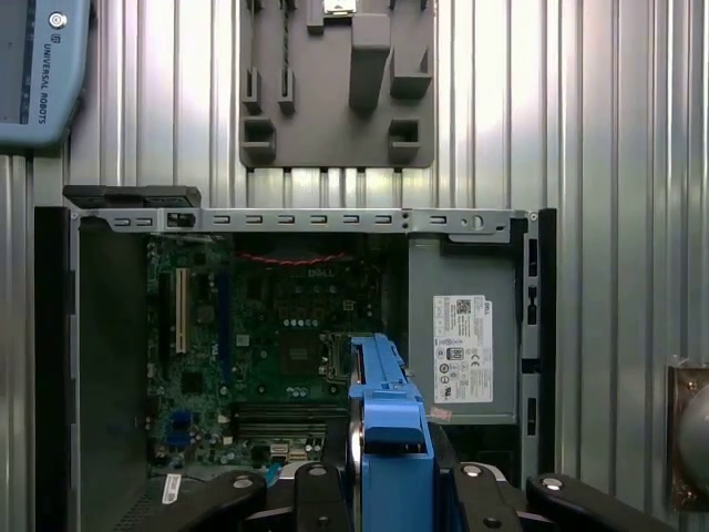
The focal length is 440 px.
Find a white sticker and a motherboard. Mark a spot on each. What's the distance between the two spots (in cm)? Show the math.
White sticker: pixel (463, 357), depth ≈ 31.4 cm
Motherboard: pixel (249, 327), depth ≈ 45.3 cm
Gap across the image ≈ 18.6 cm
Depth gap = 45.3 − 31.4 = 13.9 cm
Distance = √(gap across the image² + depth gap²) = √(18.6² + 13.9²) = 23.2 cm
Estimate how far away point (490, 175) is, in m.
0.472
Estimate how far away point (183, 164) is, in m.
0.467
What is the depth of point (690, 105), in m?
0.477
